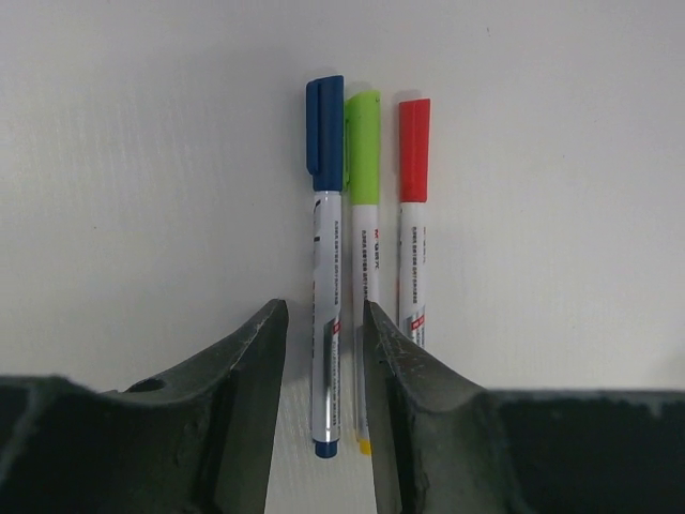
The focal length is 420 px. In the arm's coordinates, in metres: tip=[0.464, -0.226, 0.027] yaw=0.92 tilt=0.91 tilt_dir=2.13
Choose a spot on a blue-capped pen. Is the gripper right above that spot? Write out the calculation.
Blue-capped pen: pixel (326, 246)
Going straight down, the gripper lands at: (337, 309)
Offset right in the picture ≈ -0.004 m
Offset up in the picture ≈ 0.023 m
Picture right, in the arm's axes = (cos(yaw), sin(yaw)) = (cos(0.92), sin(0.92)) = (0.606, 0.796)
Picture up, in the arm's axes = (-sin(yaw), cos(yaw)) = (-0.796, 0.606)
Move = offset right * picture right + offset up * picture up = -0.004 * (0.606, 0.796) + 0.023 * (-0.796, 0.606) = (-0.021, 0.011) m
New position = tip + move = (0.464, -0.226) + (-0.021, 0.011) = (0.443, -0.215) m
Length of the move = sqrt((-0.021)^2 + 0.011^2) = 0.024 m
Lined up (within 0.02 m)? 0.024 >= 0.02, so no
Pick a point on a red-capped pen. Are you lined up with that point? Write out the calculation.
Red-capped pen: pixel (414, 205)
Going straight down, the gripper lands at: (337, 309)
Offset right in the picture ≈ 0.033 m
Offset up in the picture ≈ 0.040 m
Picture right, in the arm's axes = (cos(yaw), sin(yaw)) = (cos(0.92), sin(0.92)) = (0.606, 0.796)
Picture up, in the arm's axes = (-sin(yaw), cos(yaw)) = (-0.796, 0.606)
Move = offset right * picture right + offset up * picture up = 0.033 * (0.606, 0.796) + 0.040 * (-0.796, 0.606) = (-0.012, 0.051) m
New position = tip + move = (0.464, -0.226) + (-0.012, 0.051) = (0.452, -0.175) m
Length of the move = sqrt((-0.012)^2 + 0.051^2) = 0.052 m
Lined up (within 0.02 m)? 0.052 >= 0.02, so no
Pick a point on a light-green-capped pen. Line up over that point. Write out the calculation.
Light-green-capped pen: pixel (363, 205)
Going straight down, the gripper lands at: (337, 309)
Offset right in the picture ≈ 0.010 m
Offset up in the picture ≈ 0.039 m
Picture right, in the arm's axes = (cos(yaw), sin(yaw)) = (cos(0.92), sin(0.92)) = (0.606, 0.796)
Picture up, in the arm's axes = (-sin(yaw), cos(yaw)) = (-0.796, 0.606)
Move = offset right * picture right + offset up * picture up = 0.010 * (0.606, 0.796) + 0.039 * (-0.796, 0.606) = (-0.025, 0.032) m
New position = tip + move = (0.464, -0.226) + (-0.025, 0.032) = (0.439, -0.194) m
Length of the move = sqrt((-0.025)^2 + 0.032^2) = 0.041 m
Lined up already (within 0.02 m)? 0.041 >= 0.02, so no
